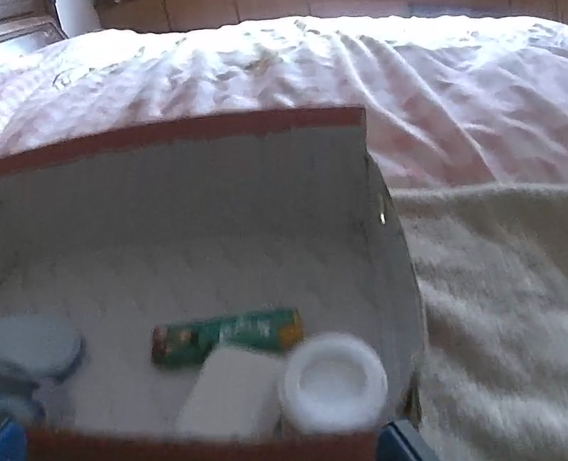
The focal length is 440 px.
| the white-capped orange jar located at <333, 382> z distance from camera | 15.3 cm |
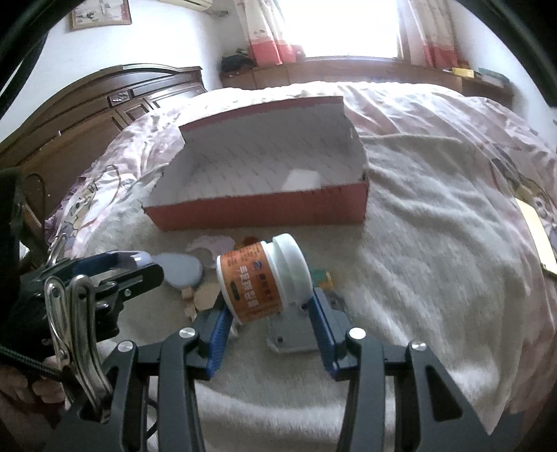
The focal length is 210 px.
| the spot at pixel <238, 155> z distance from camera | 35.1 cm |
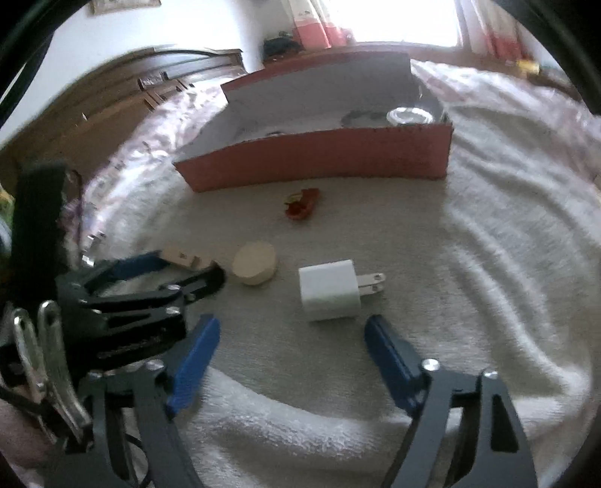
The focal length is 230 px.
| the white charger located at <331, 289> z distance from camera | 10.9 cm |
